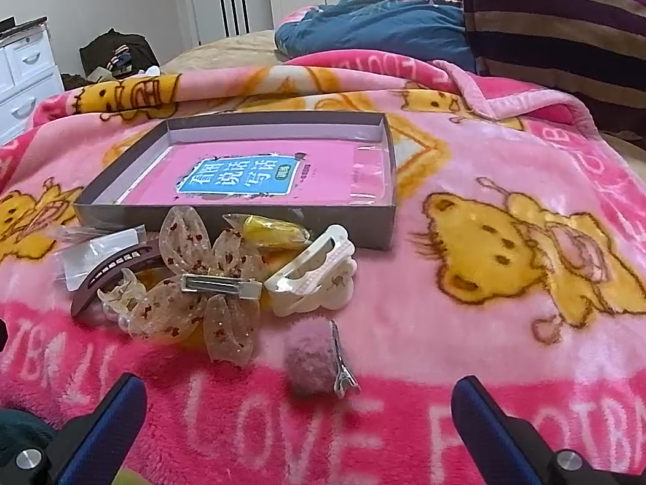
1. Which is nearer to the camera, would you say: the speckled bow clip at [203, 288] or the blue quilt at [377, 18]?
Between the blue quilt at [377, 18] and the speckled bow clip at [203, 288], the nearer to the camera turns out to be the speckled bow clip.
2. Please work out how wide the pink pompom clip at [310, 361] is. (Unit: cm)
The width across the pink pompom clip at [310, 361] works out to 3.4 cm.
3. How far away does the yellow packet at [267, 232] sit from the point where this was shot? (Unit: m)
Measured from the camera, the yellow packet at [267, 232] is 0.247 m away.
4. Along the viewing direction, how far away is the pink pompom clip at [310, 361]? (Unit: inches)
From the viewpoint of this photo, the pink pompom clip at [310, 361] is 7.7 in away.
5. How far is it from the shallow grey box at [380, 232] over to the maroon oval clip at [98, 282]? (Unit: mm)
Taking depth into account, the shallow grey box at [380, 232] and the maroon oval clip at [98, 282] are 222 mm apart.
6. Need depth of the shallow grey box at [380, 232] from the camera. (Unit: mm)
The estimated depth of the shallow grey box at [380, 232] from the camera is 288 mm.
